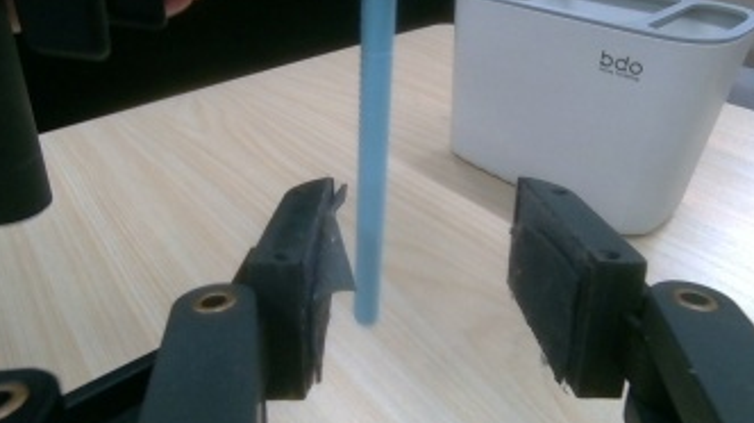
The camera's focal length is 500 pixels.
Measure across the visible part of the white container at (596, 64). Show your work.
Actual size: about 13.8 cm
Edge pixels: (455, 81), (711, 124)
Apparent size = sqrt((711 - 455)^2 + (124 - 81)^2) = 260 px
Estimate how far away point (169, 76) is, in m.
0.586
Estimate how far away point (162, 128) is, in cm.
38.3
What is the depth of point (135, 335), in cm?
21.9
